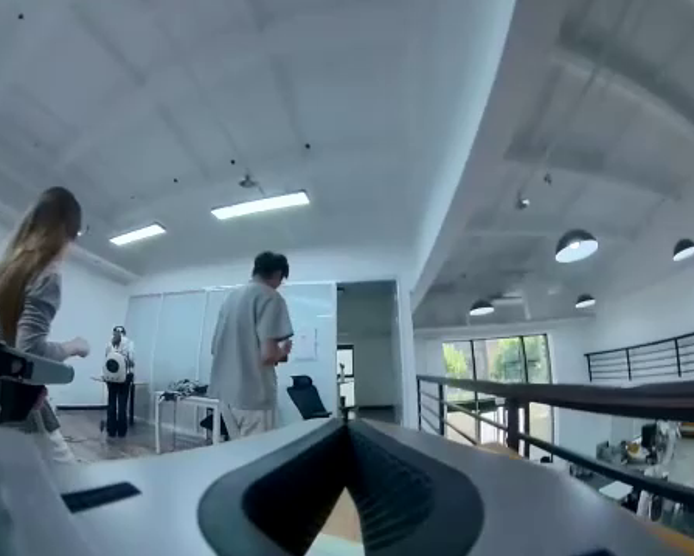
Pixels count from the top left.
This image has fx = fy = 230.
Any idea how far the surface at <152, 312> is from the surface at <297, 401> in m? Format: JSON -> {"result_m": 3.36}
What depth does the camera see the surface at <180, 159> at in m? Format: JSON -> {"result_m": 2.73}
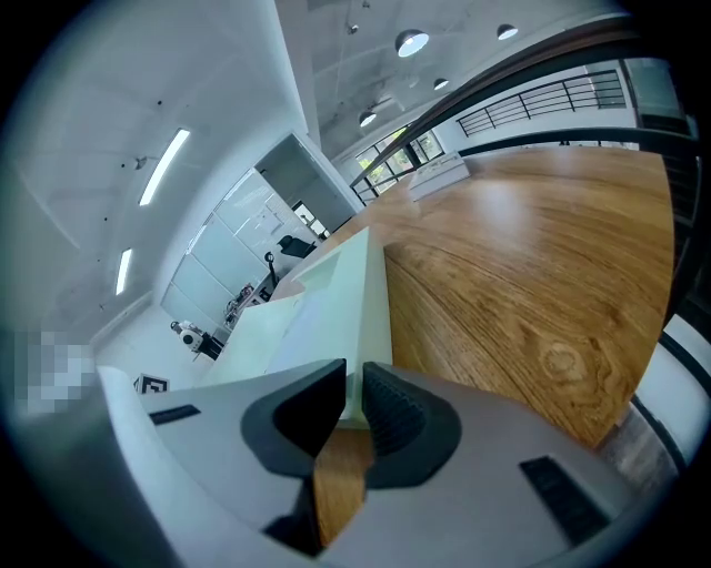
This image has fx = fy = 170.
Any idea how far the surface at <499, 245> is from the surface at <256, 253> in m? Format: JSON -> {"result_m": 3.47}
What depth does the camera see the surface at <460, 138> at in m? Format: JSON -> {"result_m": 5.08}
